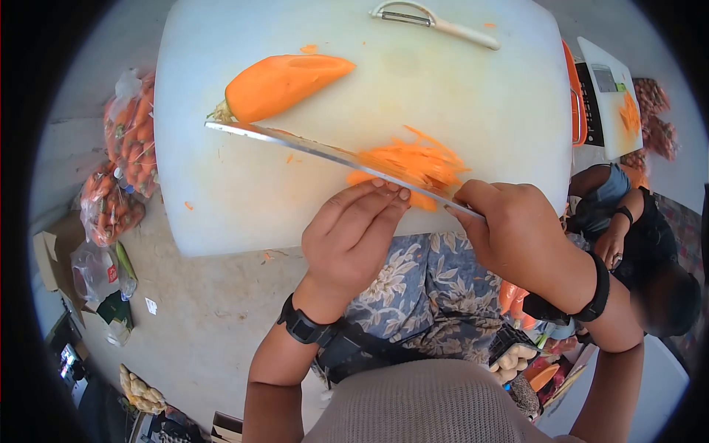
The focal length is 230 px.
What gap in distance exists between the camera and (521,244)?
13.2 cm

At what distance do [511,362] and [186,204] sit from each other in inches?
44.25

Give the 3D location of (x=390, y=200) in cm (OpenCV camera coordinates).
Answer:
(1.3, -2.9, 19.1)

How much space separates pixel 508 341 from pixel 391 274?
2.668 feet

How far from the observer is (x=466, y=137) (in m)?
0.21

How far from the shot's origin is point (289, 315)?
0.23 meters

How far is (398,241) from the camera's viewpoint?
10.17 inches

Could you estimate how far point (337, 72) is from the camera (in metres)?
0.15

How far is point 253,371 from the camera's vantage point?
0.24m

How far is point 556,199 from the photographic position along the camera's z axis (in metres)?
0.26

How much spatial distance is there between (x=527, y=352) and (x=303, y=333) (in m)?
1.06

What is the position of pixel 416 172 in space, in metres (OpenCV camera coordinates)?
(0.038, -0.056, 0.198)

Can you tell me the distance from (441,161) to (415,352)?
269 millimetres

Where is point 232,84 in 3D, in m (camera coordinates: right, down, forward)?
(-0.108, -0.115, 0.119)

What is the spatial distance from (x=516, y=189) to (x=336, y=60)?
0.588 ft

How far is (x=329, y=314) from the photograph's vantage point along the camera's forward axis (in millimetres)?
231

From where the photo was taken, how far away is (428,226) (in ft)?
0.88
